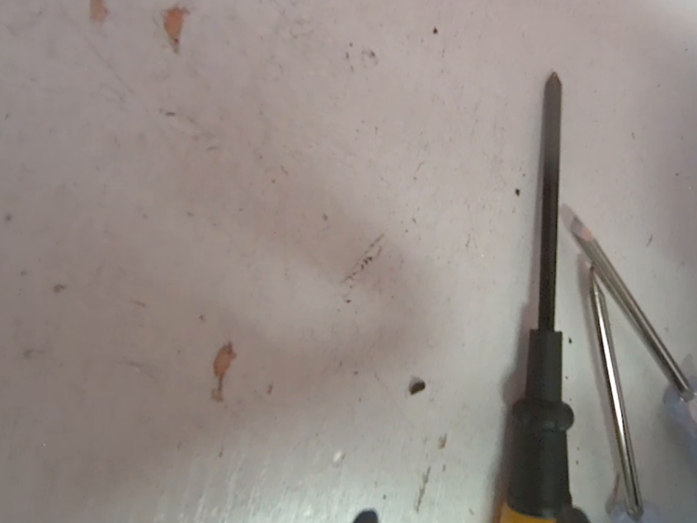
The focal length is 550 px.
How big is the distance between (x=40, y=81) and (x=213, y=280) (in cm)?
4.4

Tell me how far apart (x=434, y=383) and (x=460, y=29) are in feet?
0.27

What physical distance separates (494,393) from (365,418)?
3.6 centimetres

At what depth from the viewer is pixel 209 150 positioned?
0.12 meters

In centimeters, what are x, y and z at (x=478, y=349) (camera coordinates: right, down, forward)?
(3.5, 2.1, 14.2)

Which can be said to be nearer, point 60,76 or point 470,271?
point 60,76

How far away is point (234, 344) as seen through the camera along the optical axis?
0.401ft

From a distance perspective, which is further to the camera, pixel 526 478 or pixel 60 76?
pixel 526 478

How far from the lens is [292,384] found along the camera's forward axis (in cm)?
12.7

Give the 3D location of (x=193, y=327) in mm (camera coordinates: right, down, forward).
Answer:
(-29, 12, 120)

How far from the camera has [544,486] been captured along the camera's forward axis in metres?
0.13

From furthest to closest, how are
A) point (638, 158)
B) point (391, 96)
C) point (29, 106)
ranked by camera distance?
1. point (638, 158)
2. point (391, 96)
3. point (29, 106)

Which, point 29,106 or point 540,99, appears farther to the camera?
point 540,99

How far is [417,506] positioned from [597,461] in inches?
2.37

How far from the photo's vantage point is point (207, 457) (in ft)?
0.40

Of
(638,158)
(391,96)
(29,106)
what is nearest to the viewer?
(29,106)

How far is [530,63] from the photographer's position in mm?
142

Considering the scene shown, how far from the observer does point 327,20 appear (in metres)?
0.12

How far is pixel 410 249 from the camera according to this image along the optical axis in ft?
0.44

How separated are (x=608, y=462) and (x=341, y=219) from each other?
0.11m

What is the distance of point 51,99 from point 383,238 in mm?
67

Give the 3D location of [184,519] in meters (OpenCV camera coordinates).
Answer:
(-0.030, 0.047, 0.121)

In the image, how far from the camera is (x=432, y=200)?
0.14 metres
